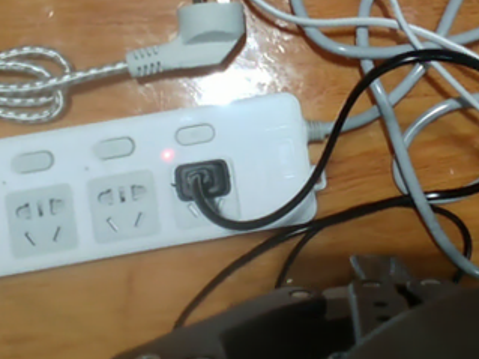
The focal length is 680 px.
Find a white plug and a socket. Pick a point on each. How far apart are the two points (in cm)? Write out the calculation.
White plug: pixel (212, 29), depth ≈ 35.5 cm
Socket: pixel (125, 217), depth ≈ 35.0 cm
Offset in the image plane ≈ 10.7 cm
Depth offset = 35.5 - 35.0 = 0.5 cm
Total distance = √(offset in the image plane² + depth offset²) = √(10.7² + 0.5²) = 10.7 cm
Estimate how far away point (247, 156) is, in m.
0.35
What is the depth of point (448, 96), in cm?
38.7
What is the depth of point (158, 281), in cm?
37.8
